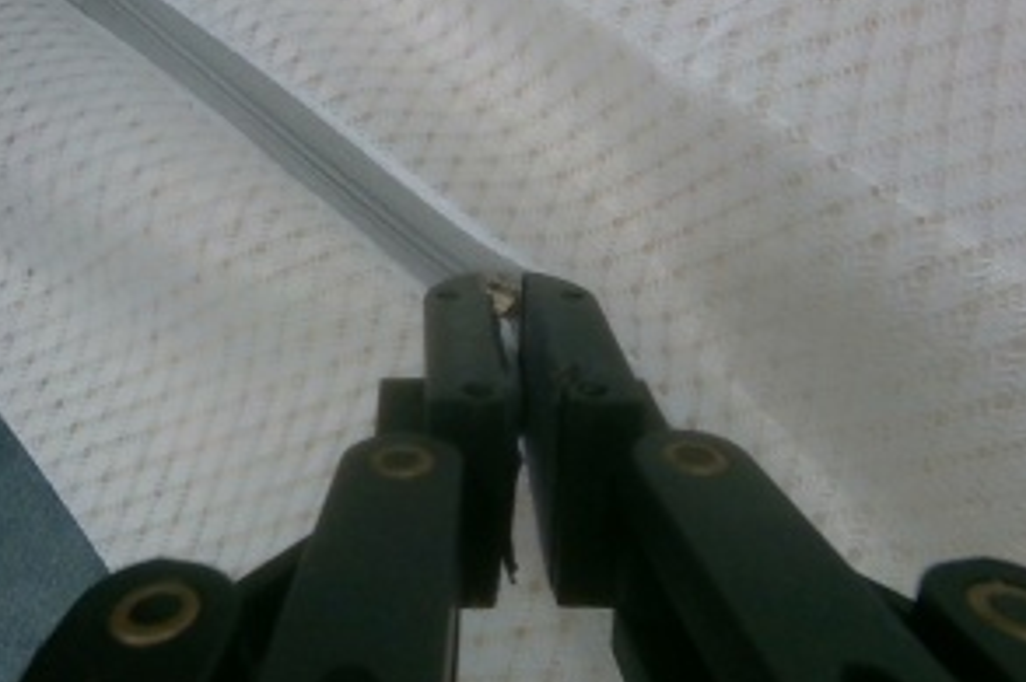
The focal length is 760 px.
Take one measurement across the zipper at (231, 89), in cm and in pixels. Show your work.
Actual span ≈ 1.4 cm
Edge pixels: (215, 111), (251, 64)
Span in pixels = √((251 - 215)² + (111 - 64)²) = 59 px
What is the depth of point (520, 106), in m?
0.16
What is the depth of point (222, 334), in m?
0.16
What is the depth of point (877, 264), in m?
0.13
